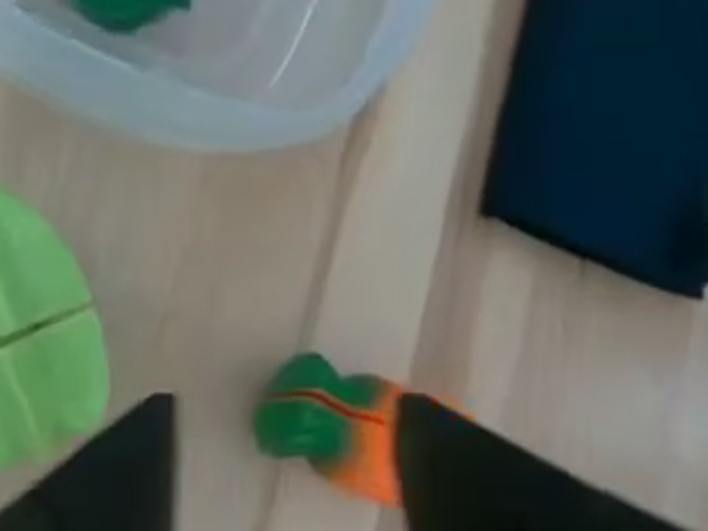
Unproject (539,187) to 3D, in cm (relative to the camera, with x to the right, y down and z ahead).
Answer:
(6.6, -2.8, 29.0)

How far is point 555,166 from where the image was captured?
0.295 m

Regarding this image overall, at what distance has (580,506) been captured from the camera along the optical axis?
75 millimetres

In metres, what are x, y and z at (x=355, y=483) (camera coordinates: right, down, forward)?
(0.000, 0.065, 0.222)

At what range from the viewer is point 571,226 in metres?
0.294

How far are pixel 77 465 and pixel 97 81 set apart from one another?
4.78 inches

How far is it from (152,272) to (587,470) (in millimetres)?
199

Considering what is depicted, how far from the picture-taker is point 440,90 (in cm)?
28.9

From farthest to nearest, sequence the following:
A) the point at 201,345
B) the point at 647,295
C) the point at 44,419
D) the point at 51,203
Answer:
1. the point at 647,295
2. the point at 201,345
3. the point at 51,203
4. the point at 44,419

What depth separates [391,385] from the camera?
238mm

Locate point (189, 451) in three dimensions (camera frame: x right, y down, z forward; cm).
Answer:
(-5.3, 6.0, 23.1)

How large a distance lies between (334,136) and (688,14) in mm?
173

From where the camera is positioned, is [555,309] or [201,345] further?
[555,309]

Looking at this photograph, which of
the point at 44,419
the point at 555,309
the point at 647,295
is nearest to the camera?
the point at 44,419

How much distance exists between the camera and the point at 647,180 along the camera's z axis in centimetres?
32.1

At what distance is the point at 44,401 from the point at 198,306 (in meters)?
0.070

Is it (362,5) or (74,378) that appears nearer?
(74,378)

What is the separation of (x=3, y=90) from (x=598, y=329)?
0.806 ft

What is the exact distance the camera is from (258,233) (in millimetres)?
247

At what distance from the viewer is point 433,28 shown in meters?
0.289

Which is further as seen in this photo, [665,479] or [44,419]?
[665,479]

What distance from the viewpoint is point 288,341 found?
0.251 m

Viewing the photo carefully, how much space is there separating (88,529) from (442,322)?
0.229m
